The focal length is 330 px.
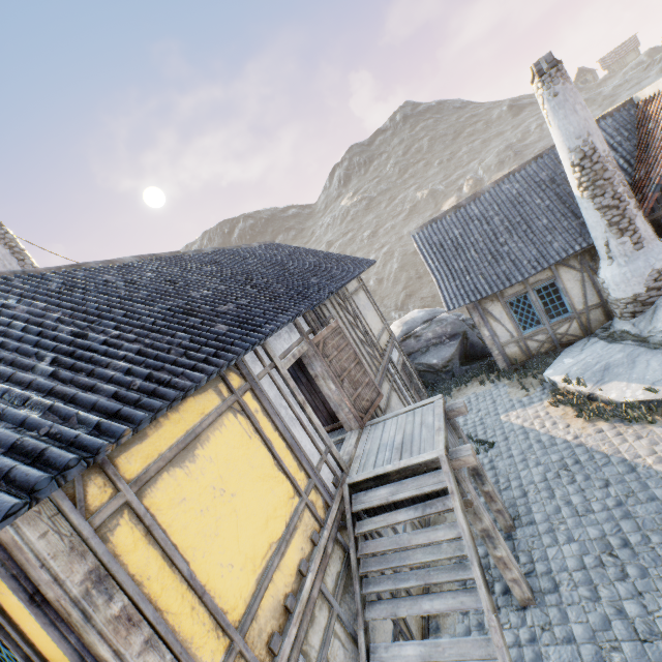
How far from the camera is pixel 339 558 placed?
188 inches

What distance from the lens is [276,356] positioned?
5.66m

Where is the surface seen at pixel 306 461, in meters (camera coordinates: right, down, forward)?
(-0.38, 2.03, 5.12)

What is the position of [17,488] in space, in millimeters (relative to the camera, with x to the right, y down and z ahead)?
(-1893, 951, 1996)

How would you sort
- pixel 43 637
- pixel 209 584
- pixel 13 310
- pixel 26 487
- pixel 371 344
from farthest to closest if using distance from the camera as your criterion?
pixel 371 344 → pixel 13 310 → pixel 209 584 → pixel 43 637 → pixel 26 487

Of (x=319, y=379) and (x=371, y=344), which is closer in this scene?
(x=319, y=379)

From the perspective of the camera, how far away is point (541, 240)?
34.7 ft

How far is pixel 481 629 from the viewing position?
17.7ft

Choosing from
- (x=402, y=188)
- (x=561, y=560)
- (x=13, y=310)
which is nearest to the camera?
(x=13, y=310)

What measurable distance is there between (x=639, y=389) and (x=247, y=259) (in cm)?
1051

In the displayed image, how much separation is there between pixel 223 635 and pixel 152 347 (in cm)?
297

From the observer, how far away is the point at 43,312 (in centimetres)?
428

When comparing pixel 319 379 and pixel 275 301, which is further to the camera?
pixel 319 379

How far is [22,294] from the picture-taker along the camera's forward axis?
189 inches

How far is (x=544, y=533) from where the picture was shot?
6207 mm

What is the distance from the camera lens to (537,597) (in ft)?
17.6

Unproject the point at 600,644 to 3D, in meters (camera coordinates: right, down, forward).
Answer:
(3.65, 4.26, 4.49)

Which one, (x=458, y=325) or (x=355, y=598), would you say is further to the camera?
(x=458, y=325)

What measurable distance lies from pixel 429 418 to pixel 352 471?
1677mm

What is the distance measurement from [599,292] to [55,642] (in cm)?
1357

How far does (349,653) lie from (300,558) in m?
1.30

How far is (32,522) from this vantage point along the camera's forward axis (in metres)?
2.36

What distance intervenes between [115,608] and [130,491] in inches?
32.0
